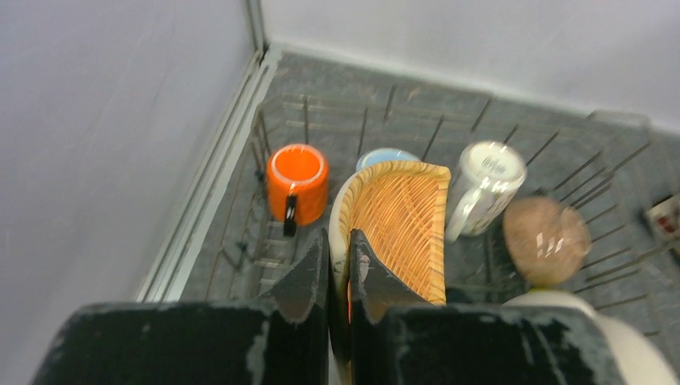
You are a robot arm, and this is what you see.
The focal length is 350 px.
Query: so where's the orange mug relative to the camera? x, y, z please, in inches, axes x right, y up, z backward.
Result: (-2.6, 1.5, -18.5)
